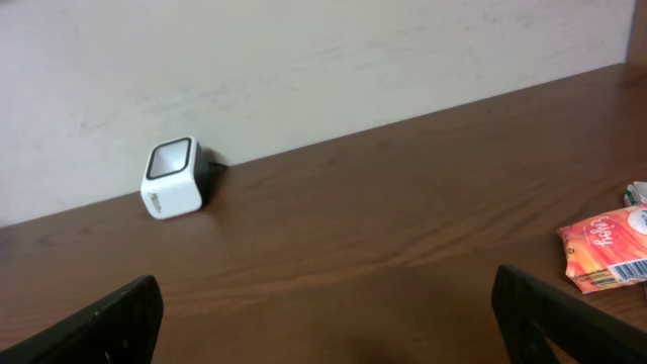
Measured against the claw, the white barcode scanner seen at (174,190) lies left.
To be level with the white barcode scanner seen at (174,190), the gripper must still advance 35.2 cm.
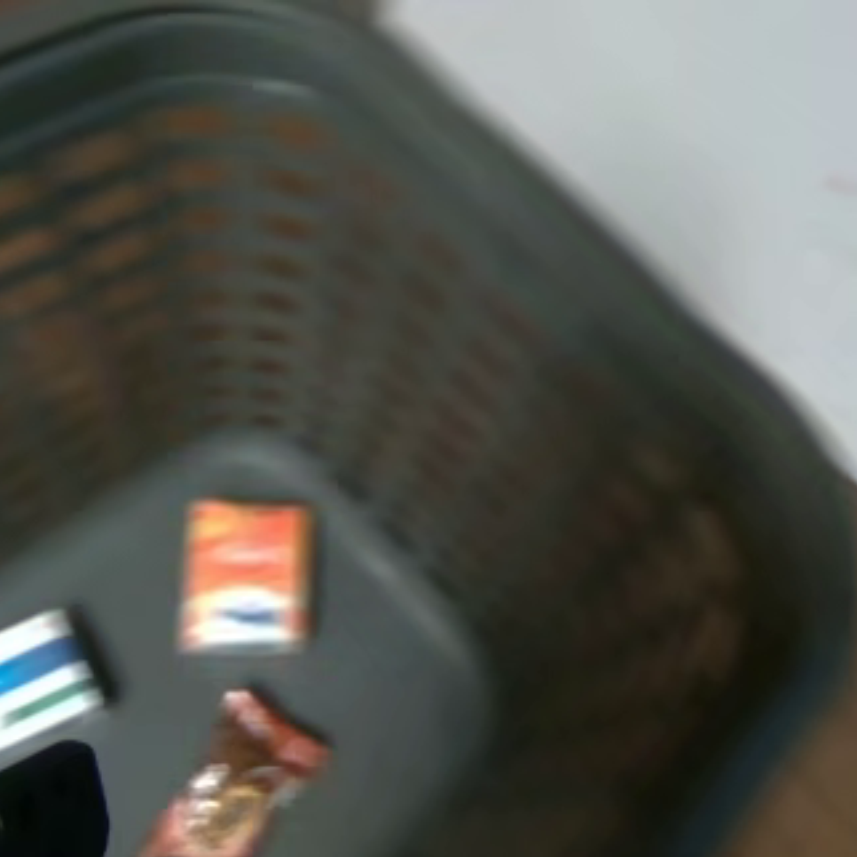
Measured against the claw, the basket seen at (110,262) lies left.
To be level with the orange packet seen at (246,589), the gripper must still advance 28.6 cm.
